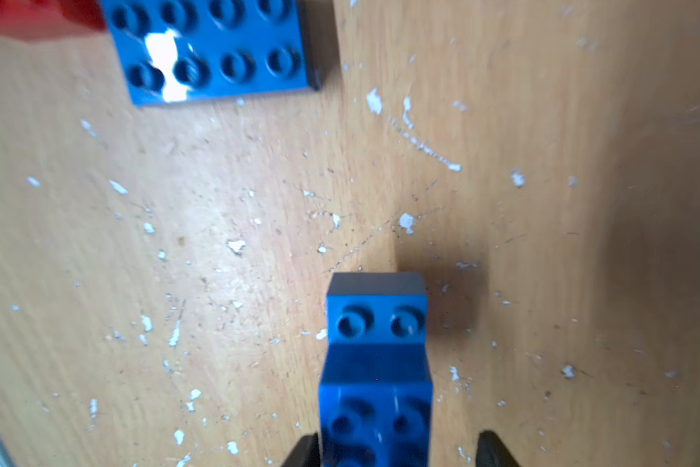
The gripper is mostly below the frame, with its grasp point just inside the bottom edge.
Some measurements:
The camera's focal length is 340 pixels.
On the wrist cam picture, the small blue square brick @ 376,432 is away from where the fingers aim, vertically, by 0.7 centimetres up.
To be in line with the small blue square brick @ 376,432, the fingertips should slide 0.4 centimetres left.
